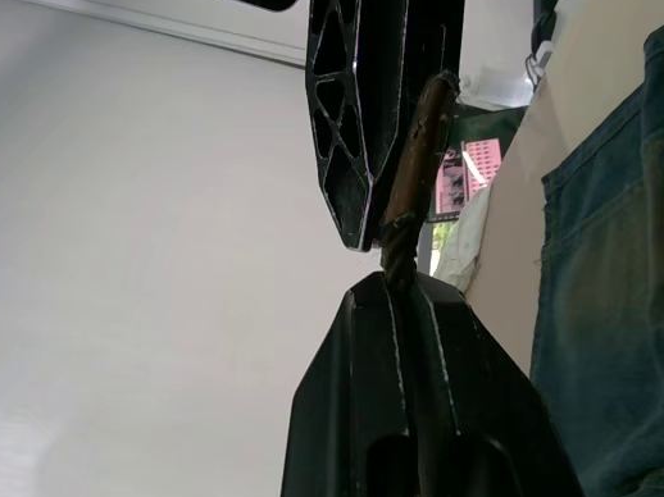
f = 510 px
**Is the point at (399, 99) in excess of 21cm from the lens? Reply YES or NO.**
NO

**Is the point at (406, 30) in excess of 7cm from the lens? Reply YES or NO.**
YES

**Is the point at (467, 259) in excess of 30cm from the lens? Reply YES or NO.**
YES

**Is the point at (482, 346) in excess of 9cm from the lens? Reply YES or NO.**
NO

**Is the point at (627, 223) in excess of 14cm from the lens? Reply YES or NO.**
YES

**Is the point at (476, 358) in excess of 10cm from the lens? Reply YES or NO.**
NO

